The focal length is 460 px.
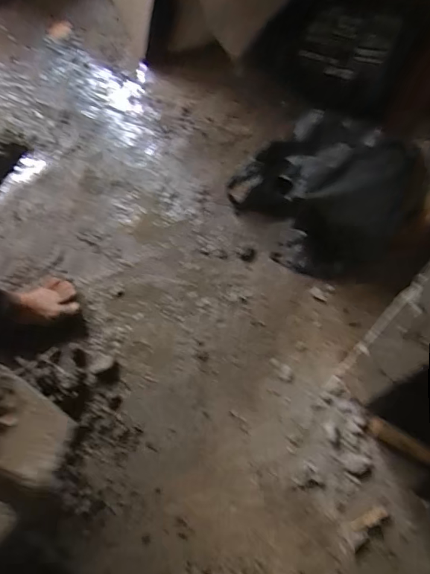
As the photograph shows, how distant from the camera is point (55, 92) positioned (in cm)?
120.0

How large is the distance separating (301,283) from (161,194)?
0.376 meters

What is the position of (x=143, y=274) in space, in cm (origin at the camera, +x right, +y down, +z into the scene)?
(-15.1, -2.7, 97.0)

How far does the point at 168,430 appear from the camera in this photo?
842 mm

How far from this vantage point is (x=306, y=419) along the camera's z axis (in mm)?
814

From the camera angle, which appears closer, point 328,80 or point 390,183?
point 390,183

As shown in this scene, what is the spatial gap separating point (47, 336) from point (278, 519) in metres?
0.560

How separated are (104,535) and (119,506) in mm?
52

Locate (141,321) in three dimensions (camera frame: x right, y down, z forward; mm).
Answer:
(-150, 70, 935)

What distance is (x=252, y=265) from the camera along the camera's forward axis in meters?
0.935

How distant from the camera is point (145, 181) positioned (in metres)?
1.048

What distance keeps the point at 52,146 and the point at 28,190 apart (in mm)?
129

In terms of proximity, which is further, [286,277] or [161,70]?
[161,70]

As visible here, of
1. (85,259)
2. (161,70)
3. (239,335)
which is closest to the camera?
(239,335)

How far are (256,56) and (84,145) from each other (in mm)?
458

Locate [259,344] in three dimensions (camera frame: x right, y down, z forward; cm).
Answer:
(8.6, 11.1, 87.9)

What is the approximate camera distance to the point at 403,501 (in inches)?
28.99

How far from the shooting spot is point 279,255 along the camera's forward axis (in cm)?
93.8

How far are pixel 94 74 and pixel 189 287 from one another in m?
0.671

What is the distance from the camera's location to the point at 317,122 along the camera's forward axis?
2.935 feet

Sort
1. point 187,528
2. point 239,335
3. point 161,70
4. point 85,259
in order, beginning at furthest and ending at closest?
point 161,70, point 85,259, point 239,335, point 187,528

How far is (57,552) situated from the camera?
0.770m

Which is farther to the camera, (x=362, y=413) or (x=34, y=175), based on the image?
(x=34, y=175)
